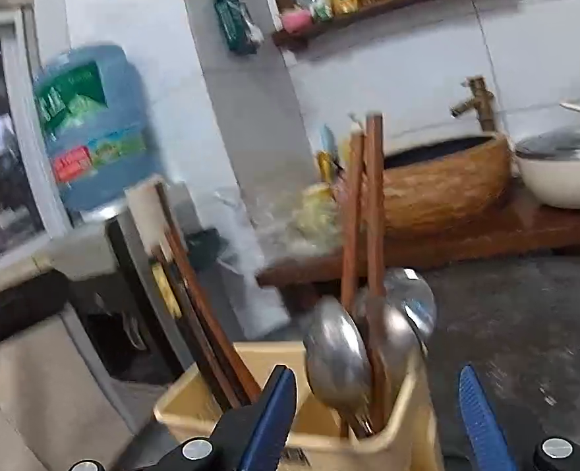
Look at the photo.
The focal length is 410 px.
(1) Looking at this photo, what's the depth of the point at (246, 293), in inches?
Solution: 41.2 in.
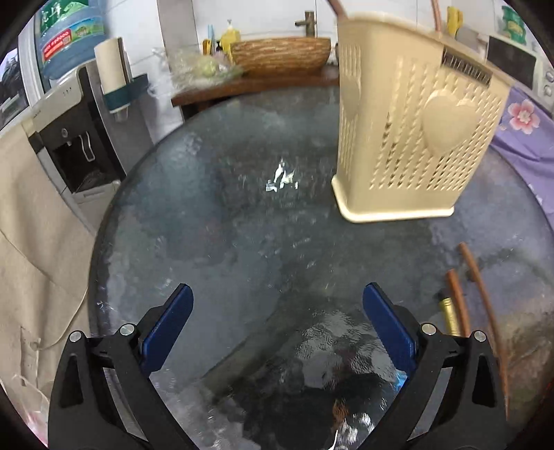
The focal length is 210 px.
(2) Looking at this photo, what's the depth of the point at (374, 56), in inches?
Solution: 2.9 in.
